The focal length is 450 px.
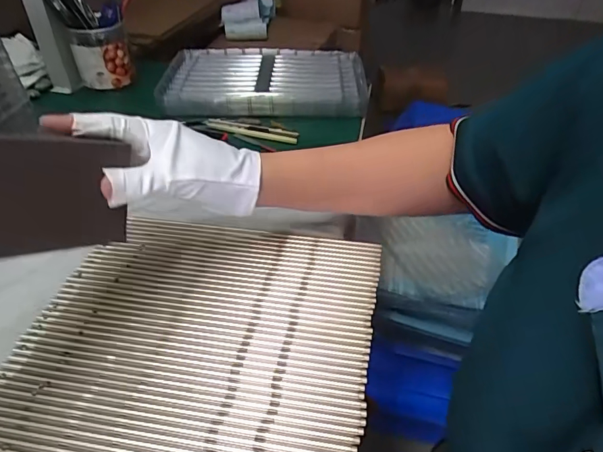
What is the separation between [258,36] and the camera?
1207 mm

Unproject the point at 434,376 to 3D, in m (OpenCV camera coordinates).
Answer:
(0.250, 0.283, 0.850)

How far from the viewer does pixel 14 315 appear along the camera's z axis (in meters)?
0.353

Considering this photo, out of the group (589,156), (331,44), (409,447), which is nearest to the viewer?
(589,156)

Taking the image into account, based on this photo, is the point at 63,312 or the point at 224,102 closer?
the point at 63,312

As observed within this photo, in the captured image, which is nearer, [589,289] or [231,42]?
[589,289]

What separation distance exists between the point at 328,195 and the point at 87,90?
0.441 meters

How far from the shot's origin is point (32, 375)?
31.3 cm

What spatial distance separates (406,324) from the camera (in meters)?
0.796

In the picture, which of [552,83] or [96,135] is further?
[96,135]

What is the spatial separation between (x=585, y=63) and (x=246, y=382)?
28.2cm

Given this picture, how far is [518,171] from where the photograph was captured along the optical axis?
29.6 cm

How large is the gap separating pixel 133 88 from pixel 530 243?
0.581 m

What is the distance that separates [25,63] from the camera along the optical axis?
2.068 ft

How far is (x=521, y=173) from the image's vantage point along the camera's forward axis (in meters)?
0.294

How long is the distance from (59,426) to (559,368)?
0.956 ft

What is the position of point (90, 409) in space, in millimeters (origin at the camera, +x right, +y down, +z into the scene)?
(-138, 120, 295)

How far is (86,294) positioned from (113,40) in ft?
1.280

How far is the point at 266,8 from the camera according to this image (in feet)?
4.083

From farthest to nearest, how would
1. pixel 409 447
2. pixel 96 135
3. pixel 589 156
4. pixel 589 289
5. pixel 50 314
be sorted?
pixel 409 447 > pixel 50 314 > pixel 96 135 > pixel 589 156 > pixel 589 289

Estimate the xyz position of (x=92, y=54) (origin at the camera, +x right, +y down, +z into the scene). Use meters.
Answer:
(-0.275, -0.226, 0.592)

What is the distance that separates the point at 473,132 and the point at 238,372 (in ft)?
0.829

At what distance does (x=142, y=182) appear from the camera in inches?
11.73
